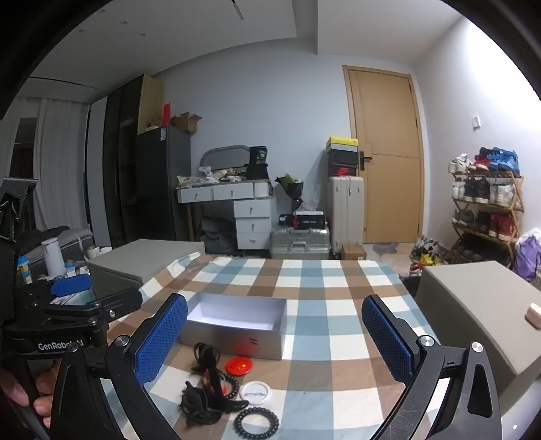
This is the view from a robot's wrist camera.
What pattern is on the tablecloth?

It has a checked pattern of brown, white and pale blue.

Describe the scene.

A wide view of a room with pale walls shows a table covered with a checked cloth, holding a shallow open box and a few small round items. Behind it are a white desk with drawers, a suitcase and a tall wooden door, with a rack of shoes on the right. Parts of a dark gripper with blue pads frame the view.

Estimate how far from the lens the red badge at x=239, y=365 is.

270mm

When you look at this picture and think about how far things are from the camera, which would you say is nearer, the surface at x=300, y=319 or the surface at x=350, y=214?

the surface at x=300, y=319

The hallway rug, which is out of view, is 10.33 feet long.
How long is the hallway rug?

The hallway rug is 10.33 feet long.

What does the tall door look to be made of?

Light brown wood.

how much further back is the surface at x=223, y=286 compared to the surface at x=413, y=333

476mm

